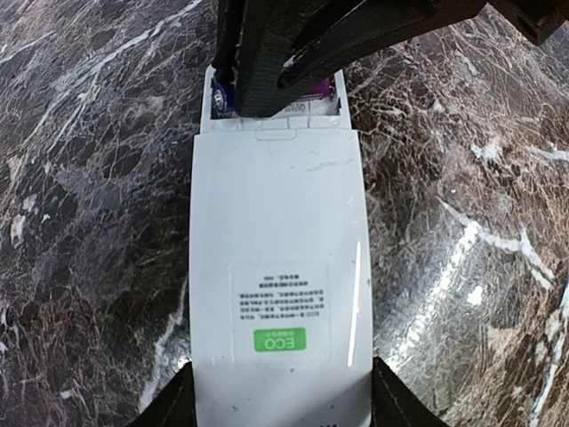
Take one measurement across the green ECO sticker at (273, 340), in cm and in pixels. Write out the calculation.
True span ≈ 1.5 cm
Opposite edges: (254, 341), (306, 339)
Span in pixels = √((306 - 254)² + (341 - 339)²) = 52 px
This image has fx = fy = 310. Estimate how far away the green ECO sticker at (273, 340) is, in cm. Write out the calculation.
Depth = focal length × true span / span in pixels = 310 × 1.5 / 52 = 8.9 cm
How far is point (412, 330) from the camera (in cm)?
9.7
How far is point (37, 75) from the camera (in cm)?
13.2
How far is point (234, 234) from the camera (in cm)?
8.8
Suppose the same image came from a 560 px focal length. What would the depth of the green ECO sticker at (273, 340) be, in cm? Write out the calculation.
Depth = focal length × true span / span in pixels = 560 × 1.5 / 52 = 16.2 cm
